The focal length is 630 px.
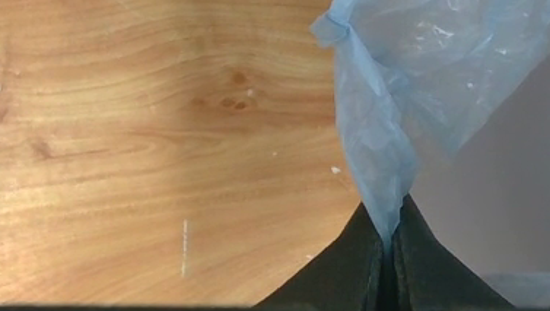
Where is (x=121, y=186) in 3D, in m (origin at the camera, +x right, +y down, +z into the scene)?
(-0.058, 0.012, 0.263)

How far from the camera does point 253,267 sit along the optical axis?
279 millimetres

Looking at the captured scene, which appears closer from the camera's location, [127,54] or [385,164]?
[385,164]

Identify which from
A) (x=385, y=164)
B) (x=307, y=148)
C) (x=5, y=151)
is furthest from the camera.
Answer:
(x=307, y=148)

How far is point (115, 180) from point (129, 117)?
0.99 inches

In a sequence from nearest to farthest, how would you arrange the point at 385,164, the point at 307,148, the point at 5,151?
the point at 385,164, the point at 5,151, the point at 307,148

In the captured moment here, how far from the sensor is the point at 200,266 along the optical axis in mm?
274

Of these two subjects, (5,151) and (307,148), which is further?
(307,148)

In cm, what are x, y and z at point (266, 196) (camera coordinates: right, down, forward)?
(-0.3, 1.7, 27.6)

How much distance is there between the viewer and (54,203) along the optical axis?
259mm

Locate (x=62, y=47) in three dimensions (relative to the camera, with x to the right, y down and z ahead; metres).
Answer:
(-0.078, -0.041, 0.252)

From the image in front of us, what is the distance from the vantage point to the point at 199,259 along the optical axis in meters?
0.273

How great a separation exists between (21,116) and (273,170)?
0.098m

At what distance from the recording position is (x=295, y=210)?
280 millimetres

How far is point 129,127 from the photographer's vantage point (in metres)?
0.261

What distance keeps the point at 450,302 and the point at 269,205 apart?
19.8 cm

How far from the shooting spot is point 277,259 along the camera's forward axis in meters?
0.281

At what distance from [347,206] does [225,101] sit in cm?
7.2

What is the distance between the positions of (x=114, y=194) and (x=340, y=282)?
0.187 meters

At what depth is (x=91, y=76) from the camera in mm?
256

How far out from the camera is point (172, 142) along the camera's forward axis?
0.870ft

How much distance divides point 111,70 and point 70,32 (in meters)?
0.020
